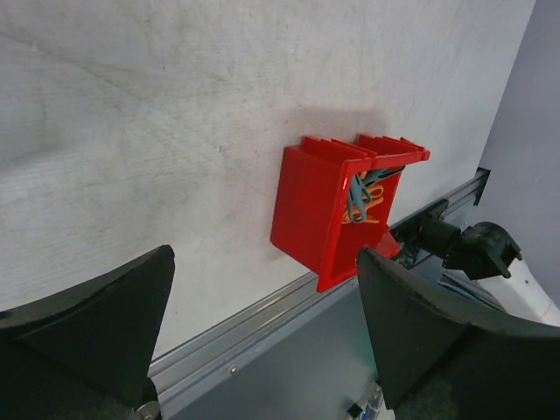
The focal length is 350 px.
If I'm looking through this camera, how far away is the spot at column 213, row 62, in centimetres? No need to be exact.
About 23 centimetres.
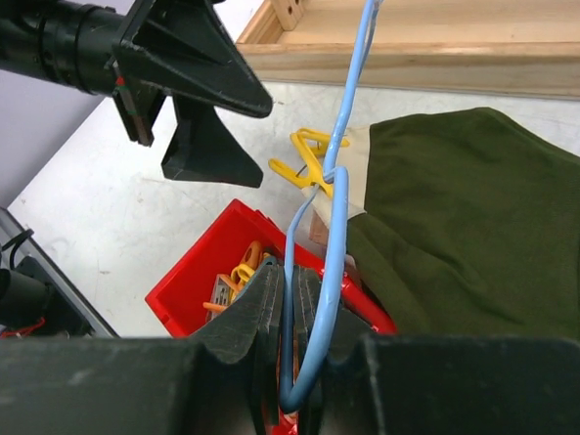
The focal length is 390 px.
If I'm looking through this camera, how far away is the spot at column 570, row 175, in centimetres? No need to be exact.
About 30 centimetres.
